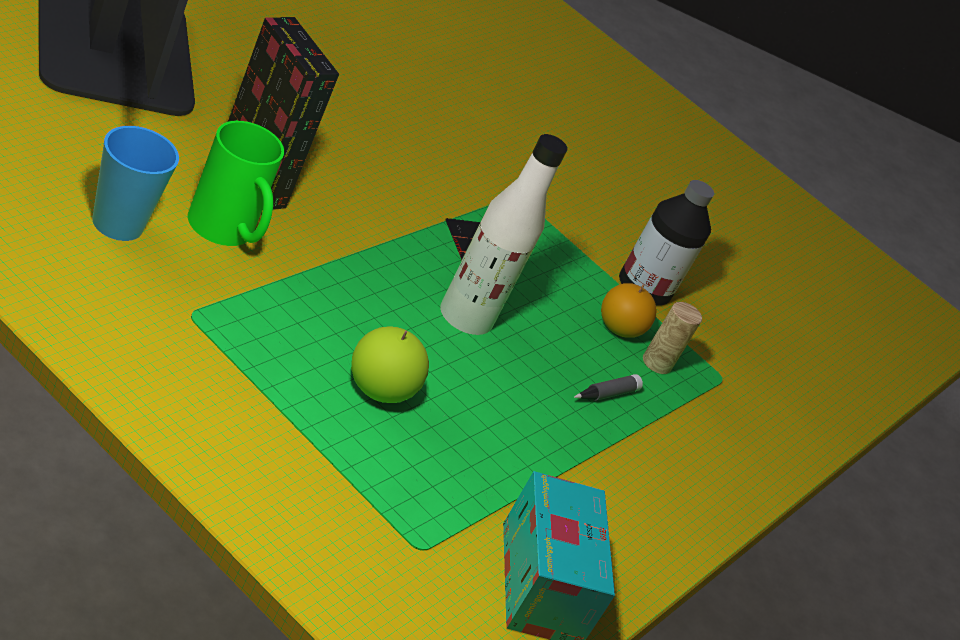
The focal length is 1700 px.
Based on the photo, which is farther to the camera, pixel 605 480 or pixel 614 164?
pixel 614 164

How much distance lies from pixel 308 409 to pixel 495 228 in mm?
268

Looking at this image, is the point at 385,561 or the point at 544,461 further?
the point at 544,461

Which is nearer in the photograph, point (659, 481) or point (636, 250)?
point (659, 481)

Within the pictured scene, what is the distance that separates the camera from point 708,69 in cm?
458.3

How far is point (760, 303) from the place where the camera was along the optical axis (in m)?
2.032

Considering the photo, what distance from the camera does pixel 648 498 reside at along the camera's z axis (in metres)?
1.686

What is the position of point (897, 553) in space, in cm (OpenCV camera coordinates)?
(81.6, 45.7, 332.6)

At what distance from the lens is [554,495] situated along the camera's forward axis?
4.991 feet

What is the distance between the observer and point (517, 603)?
57.97 inches

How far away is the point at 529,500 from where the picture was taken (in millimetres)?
1523

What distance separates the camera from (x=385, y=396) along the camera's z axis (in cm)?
160.7

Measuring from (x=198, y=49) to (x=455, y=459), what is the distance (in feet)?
2.131

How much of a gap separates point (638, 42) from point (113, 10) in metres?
2.846

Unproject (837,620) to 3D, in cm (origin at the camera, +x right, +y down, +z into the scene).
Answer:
(65.4, 54.9, 311.0)

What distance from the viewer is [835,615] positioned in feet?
10.231

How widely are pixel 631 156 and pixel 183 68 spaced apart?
1.941ft

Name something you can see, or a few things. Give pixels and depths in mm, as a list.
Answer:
- marker [611, 388]: 1765 mm
